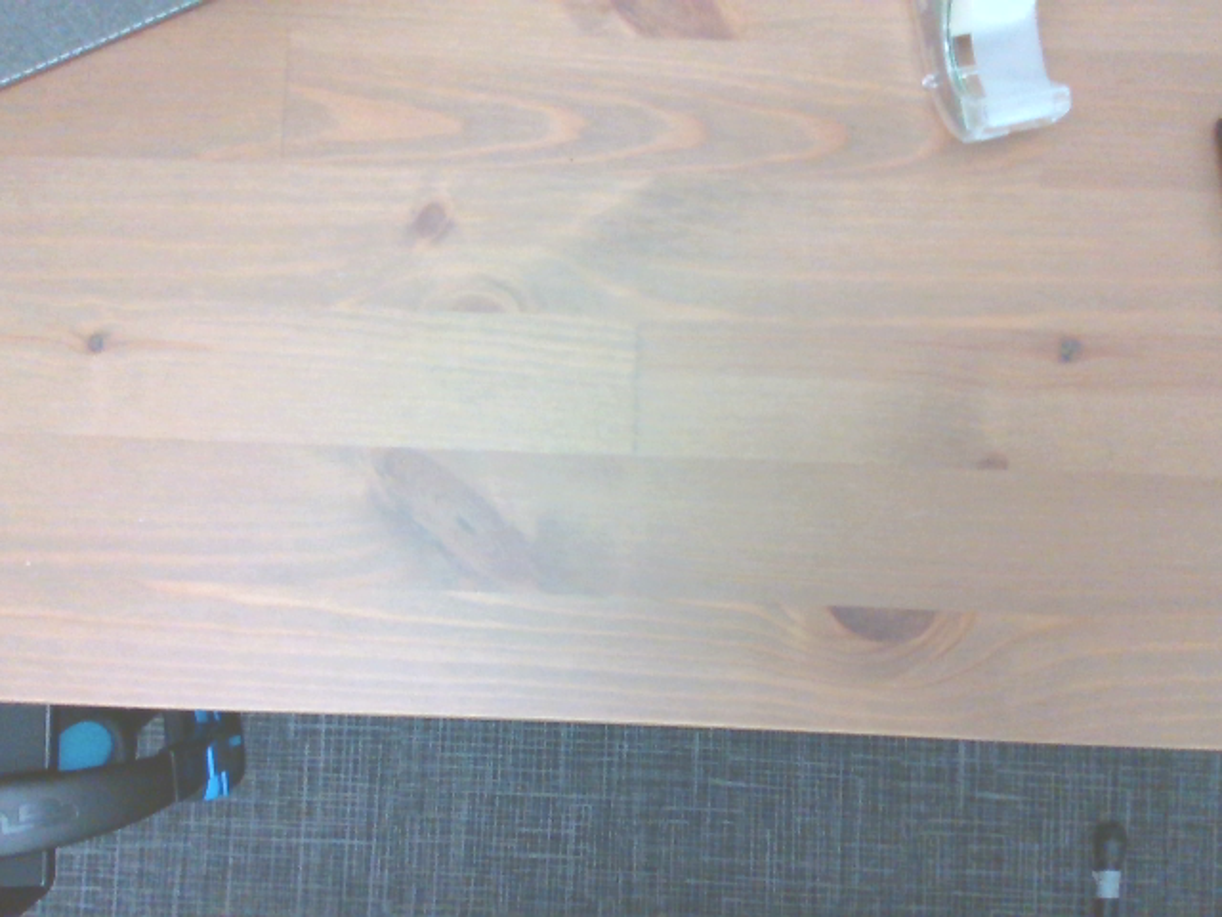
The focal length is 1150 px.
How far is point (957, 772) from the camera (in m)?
1.076
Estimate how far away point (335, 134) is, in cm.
38.3
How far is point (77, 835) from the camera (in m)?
0.469
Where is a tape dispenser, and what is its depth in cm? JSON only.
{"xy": [991, 69], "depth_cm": 34.6}
